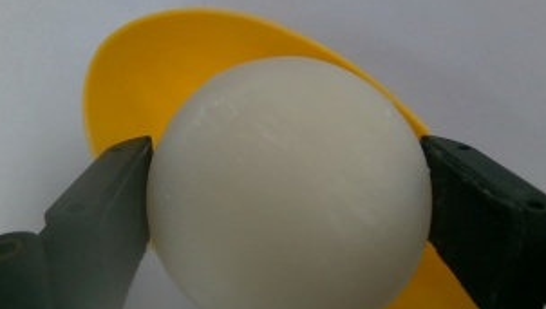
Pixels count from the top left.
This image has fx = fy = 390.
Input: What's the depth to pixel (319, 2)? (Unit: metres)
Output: 0.171 m
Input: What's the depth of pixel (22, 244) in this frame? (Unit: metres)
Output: 0.063 m
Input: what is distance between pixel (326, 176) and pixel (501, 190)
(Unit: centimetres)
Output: 3.0 cm
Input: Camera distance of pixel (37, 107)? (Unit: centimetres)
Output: 17.7 cm
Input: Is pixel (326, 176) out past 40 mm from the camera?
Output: yes
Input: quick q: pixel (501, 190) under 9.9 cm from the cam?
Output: yes
